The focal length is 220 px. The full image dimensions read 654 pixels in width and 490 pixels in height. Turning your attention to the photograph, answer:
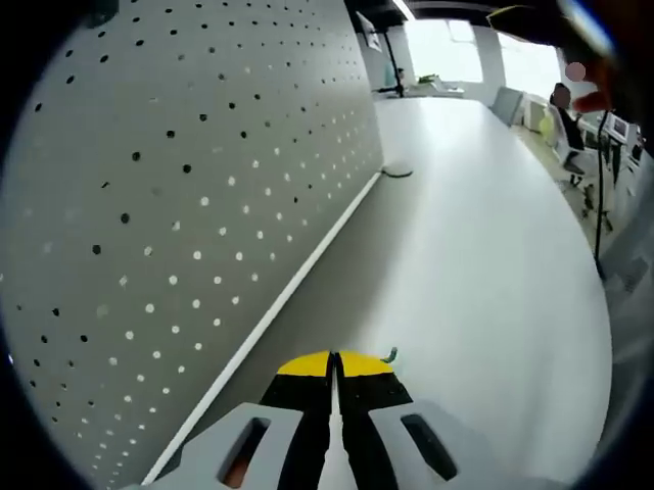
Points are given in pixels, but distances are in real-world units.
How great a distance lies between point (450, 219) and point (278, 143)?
0.211m

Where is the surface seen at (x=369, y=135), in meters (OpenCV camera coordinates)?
(0.062, -0.183, 0.309)

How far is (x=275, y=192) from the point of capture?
0.581 feet

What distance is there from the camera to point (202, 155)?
114mm

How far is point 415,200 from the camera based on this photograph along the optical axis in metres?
0.284

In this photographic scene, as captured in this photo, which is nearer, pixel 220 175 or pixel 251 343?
pixel 220 175

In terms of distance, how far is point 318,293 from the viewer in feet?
0.688

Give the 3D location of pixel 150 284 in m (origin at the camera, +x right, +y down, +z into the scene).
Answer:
(-0.110, 0.021, 0.099)

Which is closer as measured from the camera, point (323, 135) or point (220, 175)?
point (220, 175)

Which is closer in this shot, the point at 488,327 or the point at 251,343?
the point at 488,327

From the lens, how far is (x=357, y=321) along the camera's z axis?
177 mm

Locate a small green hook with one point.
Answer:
(389, 356)

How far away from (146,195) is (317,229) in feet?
0.579

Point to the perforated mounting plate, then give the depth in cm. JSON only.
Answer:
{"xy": [184, 203], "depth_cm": 11.2}

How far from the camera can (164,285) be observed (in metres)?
0.107

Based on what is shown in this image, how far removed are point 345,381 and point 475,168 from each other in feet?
1.339

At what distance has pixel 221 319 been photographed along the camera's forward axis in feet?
0.494

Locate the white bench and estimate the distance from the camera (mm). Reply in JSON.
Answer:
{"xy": [480, 265], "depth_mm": 178}

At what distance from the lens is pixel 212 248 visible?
0.447ft
